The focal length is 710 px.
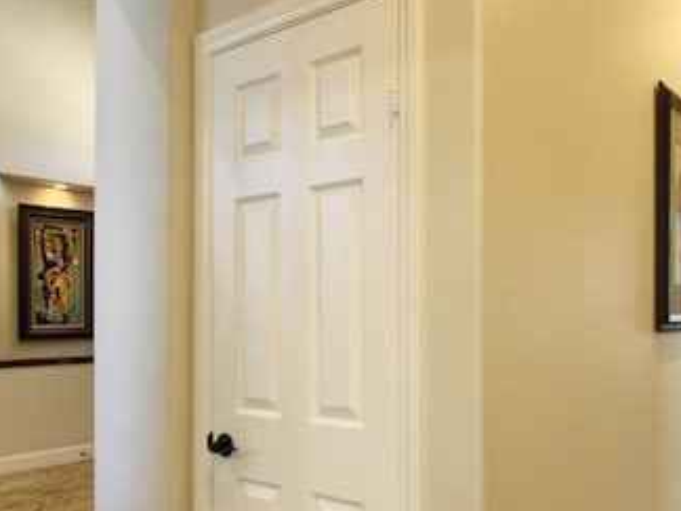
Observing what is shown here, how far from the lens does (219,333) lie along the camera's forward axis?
2.01m

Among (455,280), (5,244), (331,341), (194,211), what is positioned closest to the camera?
(455,280)

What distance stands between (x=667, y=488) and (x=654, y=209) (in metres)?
0.93

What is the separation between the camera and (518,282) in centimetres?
153

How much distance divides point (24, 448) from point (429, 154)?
5.20 m

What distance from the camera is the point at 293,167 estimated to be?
184 cm

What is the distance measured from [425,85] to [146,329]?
1.11 meters

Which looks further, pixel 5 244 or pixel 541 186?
pixel 5 244

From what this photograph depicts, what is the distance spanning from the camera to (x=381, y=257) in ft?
5.24

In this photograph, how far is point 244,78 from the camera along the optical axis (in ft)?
6.55

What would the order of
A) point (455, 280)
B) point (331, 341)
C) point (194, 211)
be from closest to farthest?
1. point (455, 280)
2. point (331, 341)
3. point (194, 211)

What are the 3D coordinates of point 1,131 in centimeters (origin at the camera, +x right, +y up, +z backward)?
(-244, 88, -580)

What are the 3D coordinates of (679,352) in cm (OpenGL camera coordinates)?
(119, -33, -232)

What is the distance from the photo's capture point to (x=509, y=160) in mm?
1527

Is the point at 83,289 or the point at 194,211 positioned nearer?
the point at 194,211

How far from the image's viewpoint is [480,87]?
1451 mm

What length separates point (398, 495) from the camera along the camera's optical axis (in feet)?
4.96

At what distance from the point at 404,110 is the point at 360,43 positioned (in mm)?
229

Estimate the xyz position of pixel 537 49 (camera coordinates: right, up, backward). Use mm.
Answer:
(458, 474, -1649)

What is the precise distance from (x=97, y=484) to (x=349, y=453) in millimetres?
1065

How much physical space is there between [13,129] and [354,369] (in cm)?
500

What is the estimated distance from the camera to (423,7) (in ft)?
5.07

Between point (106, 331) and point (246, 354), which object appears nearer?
point (246, 354)
